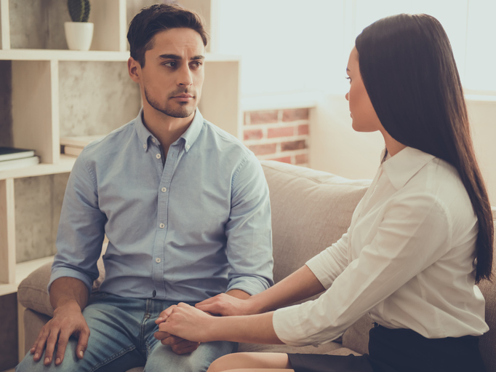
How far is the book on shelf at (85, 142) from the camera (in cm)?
221.3
